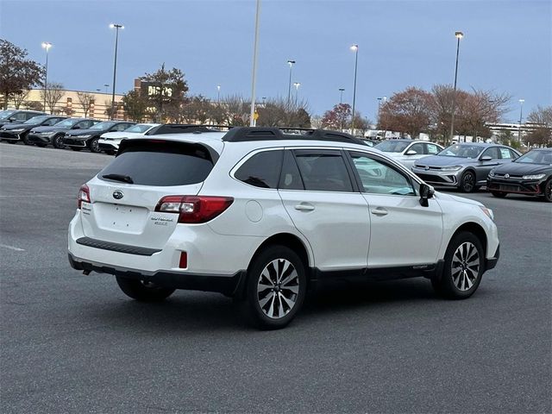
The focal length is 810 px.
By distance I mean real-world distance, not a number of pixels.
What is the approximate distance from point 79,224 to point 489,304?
420cm

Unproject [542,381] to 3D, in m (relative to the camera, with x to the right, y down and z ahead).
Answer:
(1.88, 1.23, 5.69)

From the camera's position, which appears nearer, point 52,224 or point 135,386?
point 135,386

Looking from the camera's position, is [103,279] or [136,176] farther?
[103,279]

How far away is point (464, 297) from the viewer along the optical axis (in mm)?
8492

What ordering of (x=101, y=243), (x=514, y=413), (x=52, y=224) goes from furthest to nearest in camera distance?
(x=52, y=224)
(x=101, y=243)
(x=514, y=413)

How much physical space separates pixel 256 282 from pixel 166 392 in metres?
1.69

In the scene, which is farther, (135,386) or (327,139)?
(327,139)

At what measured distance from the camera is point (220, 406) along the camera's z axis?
486cm

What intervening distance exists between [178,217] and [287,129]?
1977mm

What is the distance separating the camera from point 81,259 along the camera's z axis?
6.81 m

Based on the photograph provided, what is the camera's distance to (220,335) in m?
6.61

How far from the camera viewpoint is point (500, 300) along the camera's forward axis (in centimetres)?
849

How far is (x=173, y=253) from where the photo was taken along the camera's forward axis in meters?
6.22

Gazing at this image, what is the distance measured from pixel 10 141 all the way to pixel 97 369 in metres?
40.0

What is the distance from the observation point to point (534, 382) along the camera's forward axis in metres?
5.66

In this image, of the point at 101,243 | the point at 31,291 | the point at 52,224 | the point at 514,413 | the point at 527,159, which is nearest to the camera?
the point at 514,413

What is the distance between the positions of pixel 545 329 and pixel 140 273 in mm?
3658

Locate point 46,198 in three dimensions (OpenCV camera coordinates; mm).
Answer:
(-4635, -165, 16281)

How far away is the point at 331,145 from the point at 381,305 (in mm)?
1743

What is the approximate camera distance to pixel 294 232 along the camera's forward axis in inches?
268

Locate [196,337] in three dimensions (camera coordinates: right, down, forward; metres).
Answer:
(-0.64, 1.05, 6.50)

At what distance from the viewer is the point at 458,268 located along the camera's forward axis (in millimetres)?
8461
